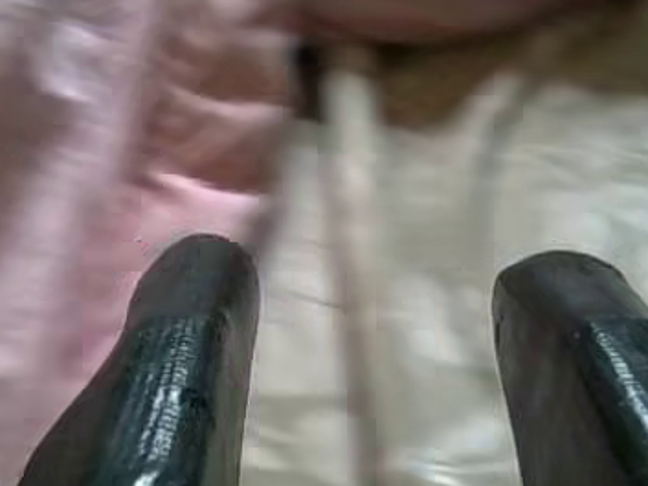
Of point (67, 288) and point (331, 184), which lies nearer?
point (67, 288)

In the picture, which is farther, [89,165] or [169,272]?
[89,165]

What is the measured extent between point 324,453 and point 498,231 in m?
0.129

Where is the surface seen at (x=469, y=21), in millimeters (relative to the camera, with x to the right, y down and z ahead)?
(72, -112, 371)

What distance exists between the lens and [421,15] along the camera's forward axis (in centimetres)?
36.1

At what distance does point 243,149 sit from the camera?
292 millimetres

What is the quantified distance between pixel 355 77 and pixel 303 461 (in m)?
0.185

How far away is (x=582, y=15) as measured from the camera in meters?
0.405

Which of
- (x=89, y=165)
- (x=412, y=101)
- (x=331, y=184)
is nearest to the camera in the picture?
(x=89, y=165)

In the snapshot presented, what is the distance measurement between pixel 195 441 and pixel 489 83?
0.340 metres

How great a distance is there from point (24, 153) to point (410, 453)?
171mm

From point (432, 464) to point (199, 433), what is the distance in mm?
195

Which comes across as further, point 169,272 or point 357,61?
point 357,61

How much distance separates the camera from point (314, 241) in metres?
0.302

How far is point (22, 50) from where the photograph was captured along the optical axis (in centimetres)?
26.3

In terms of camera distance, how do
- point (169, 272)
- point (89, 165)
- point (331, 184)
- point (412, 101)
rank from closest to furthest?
point (169, 272)
point (89, 165)
point (331, 184)
point (412, 101)

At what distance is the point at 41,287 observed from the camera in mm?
250

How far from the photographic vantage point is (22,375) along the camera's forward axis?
0.234m

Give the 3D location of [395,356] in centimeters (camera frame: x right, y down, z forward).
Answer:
(2.6, 4.2, 27.3)

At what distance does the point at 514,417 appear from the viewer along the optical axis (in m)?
0.099

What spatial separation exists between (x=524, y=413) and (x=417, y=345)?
0.190 meters

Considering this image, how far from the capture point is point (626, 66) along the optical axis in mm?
390

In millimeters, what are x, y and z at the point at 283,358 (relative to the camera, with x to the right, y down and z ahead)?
(-15, 42, 270)
